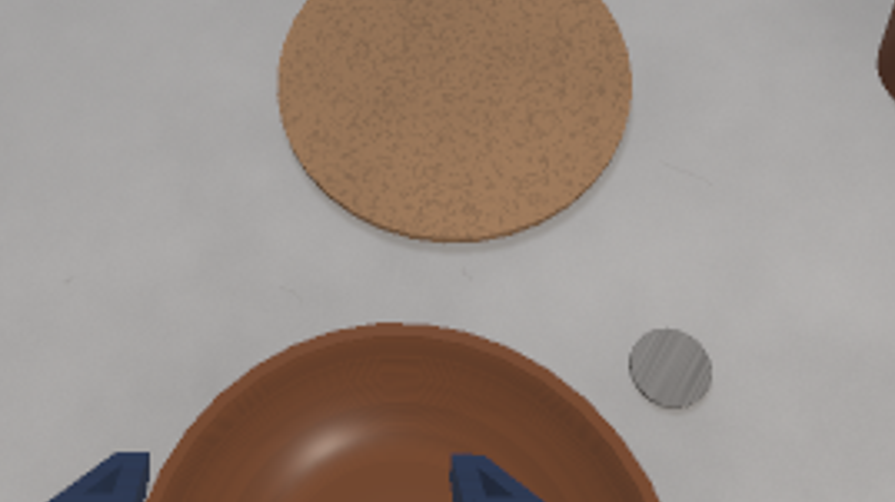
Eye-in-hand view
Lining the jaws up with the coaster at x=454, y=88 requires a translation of 4.3cm right and 0.9cm up.
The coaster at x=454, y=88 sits 28.2cm from the camera.
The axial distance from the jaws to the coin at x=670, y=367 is 8.8cm.
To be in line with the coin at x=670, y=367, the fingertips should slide 9.1cm right.
